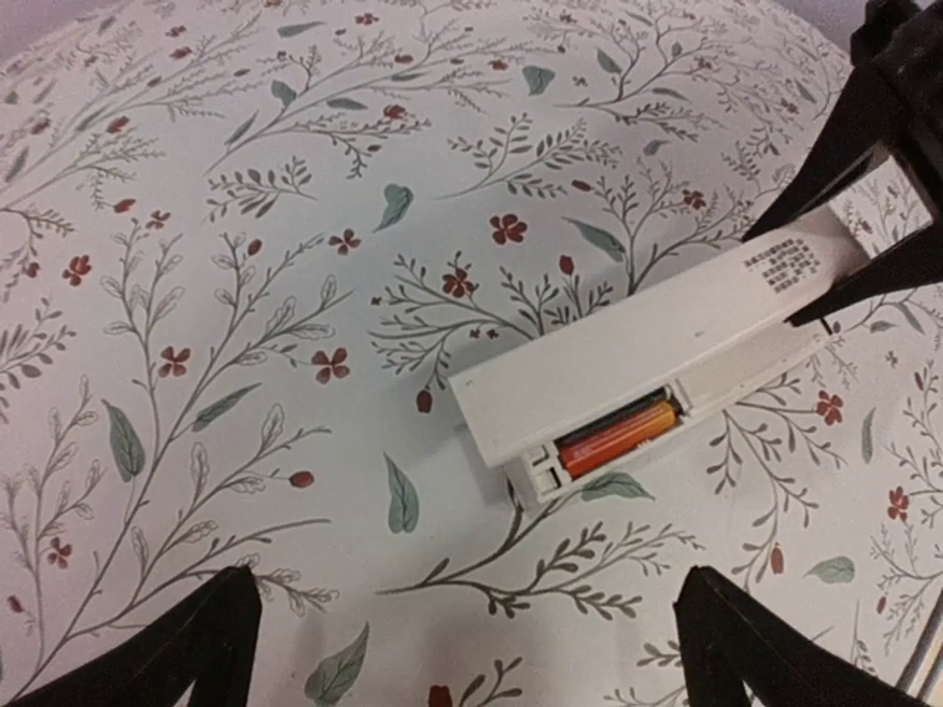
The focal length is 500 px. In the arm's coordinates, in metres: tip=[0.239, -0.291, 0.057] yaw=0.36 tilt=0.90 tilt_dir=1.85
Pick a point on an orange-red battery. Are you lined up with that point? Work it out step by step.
Orange-red battery: at (587, 455)
Where the gripper would land if it went straight down: (450, 595)
Offset right in the image ≈ 0.039 m
Offset up in the image ≈ 0.040 m
Image right, in the arm's axes = (cos(yaw), sin(yaw)) = (cos(0.36), sin(0.36)) = (0.936, 0.352)
Image up, in the arm's axes = (-sin(yaw), cos(yaw)) = (-0.352, 0.936)
Move = offset right * image right + offset up * image up = 0.039 * (0.936, 0.352) + 0.040 * (-0.352, 0.936) = (0.022, 0.051) m
Goal = tip + move = (0.239, -0.291) + (0.022, 0.051) = (0.261, -0.240) m
Length of the move = sqrt(0.022^2 + 0.051^2) = 0.056 m
Lined up (within 0.02 m)? 0.056 >= 0.02, so no
